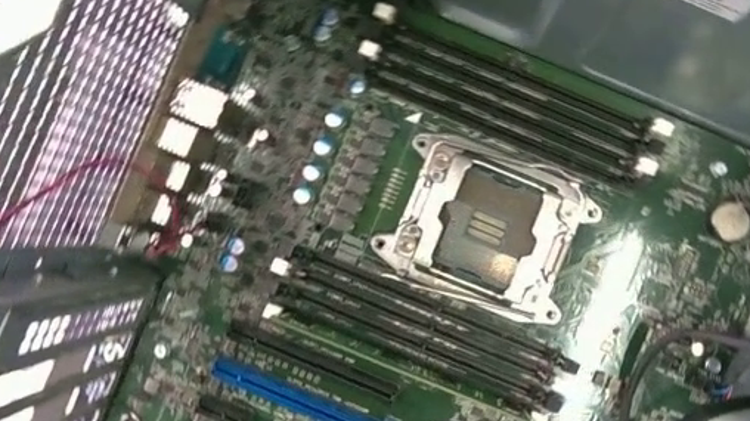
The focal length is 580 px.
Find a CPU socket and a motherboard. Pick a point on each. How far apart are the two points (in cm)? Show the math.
CPU socket: at (489, 220), depth ≈ 29.6 cm
Motherboard: at (446, 228), depth ≈ 29.6 cm
Difference in the image plane ≈ 2.2 cm
Depth difference = 29.6 - 29.6 = 0.0 cm
Total distance = √(difference in the image plane² + depth difference²) = √(2.2² + 0.0²) = 2.2 cm
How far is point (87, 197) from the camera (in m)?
0.241
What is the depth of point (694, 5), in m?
0.199
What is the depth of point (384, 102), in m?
0.300
